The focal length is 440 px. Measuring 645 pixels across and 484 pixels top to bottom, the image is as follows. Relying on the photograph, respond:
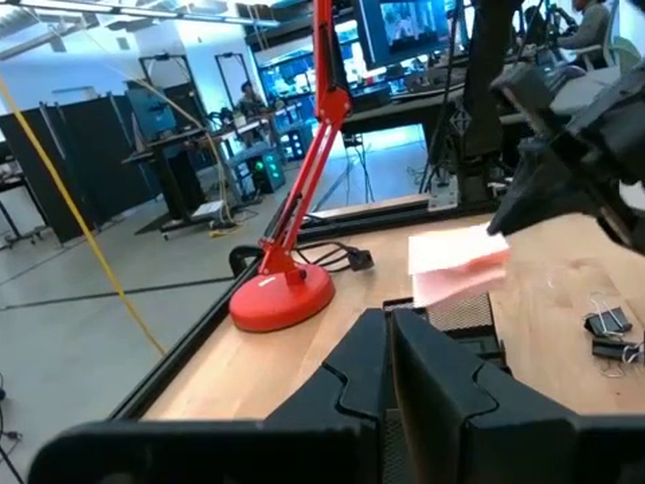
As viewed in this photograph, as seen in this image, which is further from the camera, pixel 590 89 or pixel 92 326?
pixel 92 326

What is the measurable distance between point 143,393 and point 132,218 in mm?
5295

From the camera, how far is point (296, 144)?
4941 millimetres

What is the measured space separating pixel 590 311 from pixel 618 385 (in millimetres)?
103

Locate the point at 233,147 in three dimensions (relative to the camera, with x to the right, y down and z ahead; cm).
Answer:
(-93.9, -100.3, 466.9)

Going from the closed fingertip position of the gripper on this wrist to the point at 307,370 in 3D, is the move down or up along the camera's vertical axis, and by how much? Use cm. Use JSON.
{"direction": "down", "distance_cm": 11.2}

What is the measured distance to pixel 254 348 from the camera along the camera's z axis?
20.32 inches

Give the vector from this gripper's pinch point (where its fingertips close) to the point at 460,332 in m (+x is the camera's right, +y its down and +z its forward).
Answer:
(0.115, 0.065, 0.295)

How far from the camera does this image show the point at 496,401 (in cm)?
6.0

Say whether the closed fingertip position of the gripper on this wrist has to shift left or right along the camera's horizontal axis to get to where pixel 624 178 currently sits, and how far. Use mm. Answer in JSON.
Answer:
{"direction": "right", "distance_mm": 198}

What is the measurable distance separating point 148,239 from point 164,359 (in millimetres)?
4341

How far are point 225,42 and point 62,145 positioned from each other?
206.9 centimetres

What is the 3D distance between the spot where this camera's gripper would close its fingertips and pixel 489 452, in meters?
0.06

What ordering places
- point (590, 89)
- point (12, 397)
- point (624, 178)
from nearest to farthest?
point (624, 178) → point (590, 89) → point (12, 397)

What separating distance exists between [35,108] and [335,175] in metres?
3.18

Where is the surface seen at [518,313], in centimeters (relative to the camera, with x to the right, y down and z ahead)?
(19.9, 7.3, 43.2)

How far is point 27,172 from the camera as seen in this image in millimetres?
4854

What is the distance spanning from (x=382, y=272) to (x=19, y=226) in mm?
6101

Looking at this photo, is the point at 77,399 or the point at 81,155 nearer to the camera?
the point at 77,399

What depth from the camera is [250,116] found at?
4744 millimetres

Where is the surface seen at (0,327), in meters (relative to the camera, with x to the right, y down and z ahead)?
(-2.401, 0.639, 3.335)

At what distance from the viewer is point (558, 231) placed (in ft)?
1.86

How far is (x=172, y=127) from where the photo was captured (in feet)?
14.30

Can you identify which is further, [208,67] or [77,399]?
[208,67]

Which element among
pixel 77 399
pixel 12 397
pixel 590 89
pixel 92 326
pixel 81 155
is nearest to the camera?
pixel 590 89

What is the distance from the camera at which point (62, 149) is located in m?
4.67

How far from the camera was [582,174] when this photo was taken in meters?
0.32
